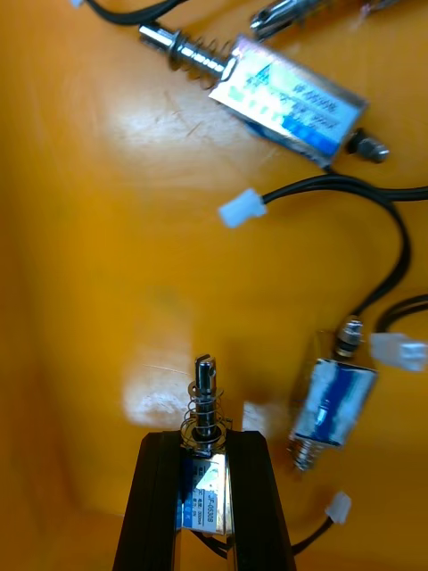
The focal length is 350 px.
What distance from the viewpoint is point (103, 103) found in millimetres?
96

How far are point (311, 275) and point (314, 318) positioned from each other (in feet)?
0.04

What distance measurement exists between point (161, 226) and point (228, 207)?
0.04 metres

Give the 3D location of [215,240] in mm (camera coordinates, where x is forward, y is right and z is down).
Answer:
(101, 3, -10)

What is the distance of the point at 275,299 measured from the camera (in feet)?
0.34

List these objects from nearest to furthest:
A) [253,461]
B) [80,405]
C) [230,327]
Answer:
[253,461], [230,327], [80,405]

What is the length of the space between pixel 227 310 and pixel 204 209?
0.102 feet

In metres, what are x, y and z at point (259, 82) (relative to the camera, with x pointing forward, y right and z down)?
(0.071, 0.011, -0.040)

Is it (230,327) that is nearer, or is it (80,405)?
(230,327)

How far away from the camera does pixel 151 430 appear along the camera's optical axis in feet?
0.42

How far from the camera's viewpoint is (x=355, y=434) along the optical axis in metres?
0.11

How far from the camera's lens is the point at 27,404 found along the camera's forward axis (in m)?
0.13

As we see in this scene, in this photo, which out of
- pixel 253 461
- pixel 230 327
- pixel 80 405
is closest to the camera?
pixel 253 461

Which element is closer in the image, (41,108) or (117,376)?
(41,108)

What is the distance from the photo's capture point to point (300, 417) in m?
0.10

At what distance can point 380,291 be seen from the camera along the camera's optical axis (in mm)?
92

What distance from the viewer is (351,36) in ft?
0.26

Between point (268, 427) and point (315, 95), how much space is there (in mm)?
99

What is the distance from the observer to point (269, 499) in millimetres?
77

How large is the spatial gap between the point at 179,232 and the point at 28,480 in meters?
0.11

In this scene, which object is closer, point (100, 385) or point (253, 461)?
point (253, 461)

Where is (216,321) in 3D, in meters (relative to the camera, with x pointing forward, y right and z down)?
(0.109, 0.003, 0.014)
